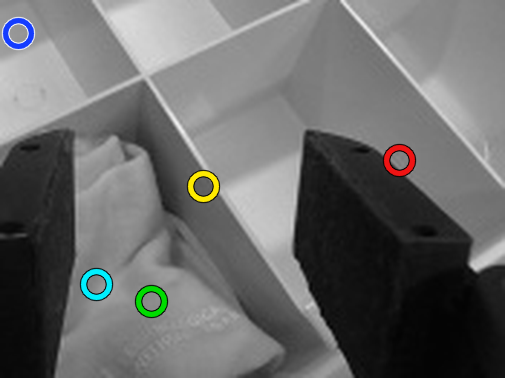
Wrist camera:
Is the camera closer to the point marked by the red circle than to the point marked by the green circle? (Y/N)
N
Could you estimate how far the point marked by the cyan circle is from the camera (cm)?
Roughly 15.4 cm
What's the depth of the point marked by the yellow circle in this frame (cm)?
Roughly 15.4 cm
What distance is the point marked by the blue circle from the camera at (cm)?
Roughly 21.2 cm
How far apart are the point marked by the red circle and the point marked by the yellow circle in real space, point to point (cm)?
Roughly 6.6 cm
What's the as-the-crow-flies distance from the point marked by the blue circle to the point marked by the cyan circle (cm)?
Roughly 10.9 cm
